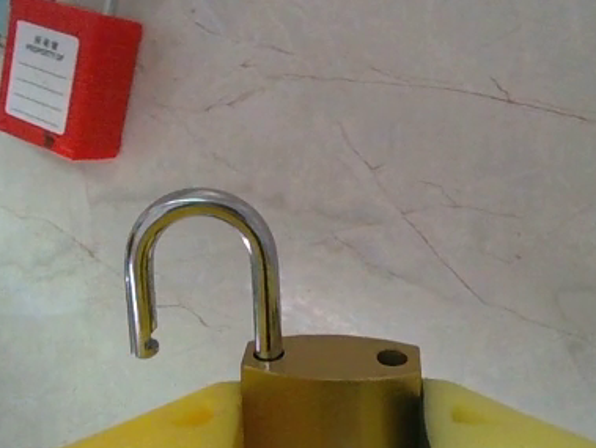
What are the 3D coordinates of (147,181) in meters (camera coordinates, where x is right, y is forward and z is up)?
(-0.049, 0.203, 0.014)

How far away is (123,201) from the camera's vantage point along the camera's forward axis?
0.684 feet

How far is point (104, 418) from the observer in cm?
22.7

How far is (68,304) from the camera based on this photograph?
228 mm

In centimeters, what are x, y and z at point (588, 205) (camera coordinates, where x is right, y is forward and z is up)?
(6.8, 14.2, 0.4)

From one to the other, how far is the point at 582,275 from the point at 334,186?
0.221 feet

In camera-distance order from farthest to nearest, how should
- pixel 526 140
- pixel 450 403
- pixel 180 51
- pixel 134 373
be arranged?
pixel 134 373
pixel 180 51
pixel 526 140
pixel 450 403

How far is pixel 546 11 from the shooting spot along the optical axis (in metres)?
0.140

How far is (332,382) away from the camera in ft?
0.265

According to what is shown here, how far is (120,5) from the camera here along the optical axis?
0.198 metres

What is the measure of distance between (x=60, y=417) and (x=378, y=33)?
0.182 m

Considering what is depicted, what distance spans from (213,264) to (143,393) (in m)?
0.056

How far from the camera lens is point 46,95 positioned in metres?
0.191

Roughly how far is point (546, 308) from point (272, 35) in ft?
0.340

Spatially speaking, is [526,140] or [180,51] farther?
[180,51]

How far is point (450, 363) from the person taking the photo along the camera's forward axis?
0.164 metres

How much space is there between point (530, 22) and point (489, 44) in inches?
0.42

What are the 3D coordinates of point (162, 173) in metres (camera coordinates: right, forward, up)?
(-0.043, 0.199, 0.016)

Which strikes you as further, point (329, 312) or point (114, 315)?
point (114, 315)

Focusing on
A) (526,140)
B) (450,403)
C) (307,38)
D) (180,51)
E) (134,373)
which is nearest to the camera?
(450,403)

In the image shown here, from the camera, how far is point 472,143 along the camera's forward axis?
0.500 feet

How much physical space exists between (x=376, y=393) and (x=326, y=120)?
0.103 metres

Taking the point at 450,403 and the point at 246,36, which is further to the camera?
the point at 246,36
